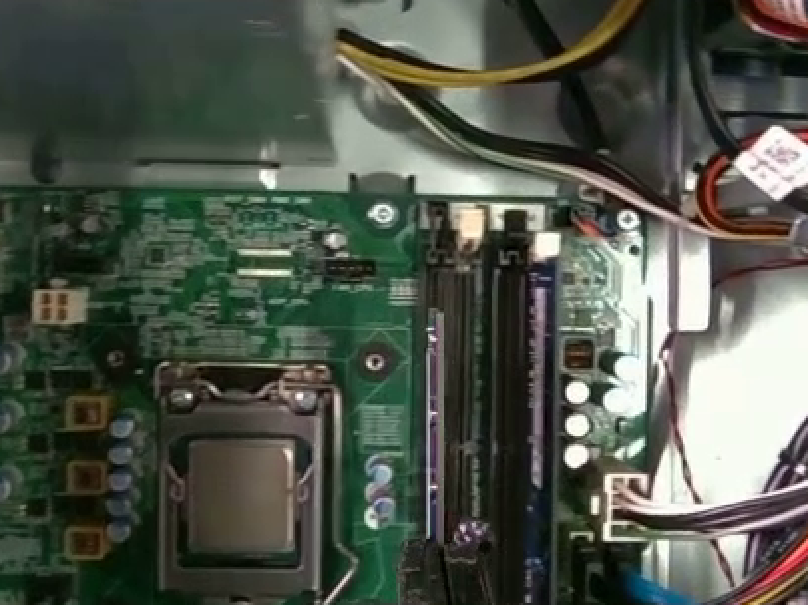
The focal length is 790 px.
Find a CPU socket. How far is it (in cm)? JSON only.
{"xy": [243, 490], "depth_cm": 22.3}
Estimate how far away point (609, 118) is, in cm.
24.5
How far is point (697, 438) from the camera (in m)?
0.25
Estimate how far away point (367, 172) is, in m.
0.24
